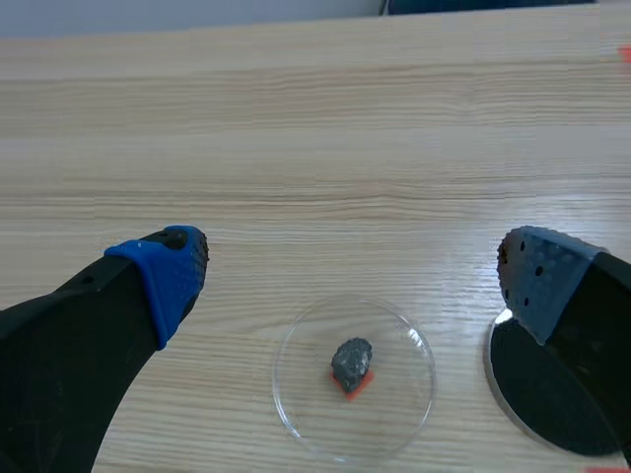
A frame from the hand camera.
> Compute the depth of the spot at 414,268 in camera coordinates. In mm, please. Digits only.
255
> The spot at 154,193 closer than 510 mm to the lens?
yes
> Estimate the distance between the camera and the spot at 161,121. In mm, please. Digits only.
351
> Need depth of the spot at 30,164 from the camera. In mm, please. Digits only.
343
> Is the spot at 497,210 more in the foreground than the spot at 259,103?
yes
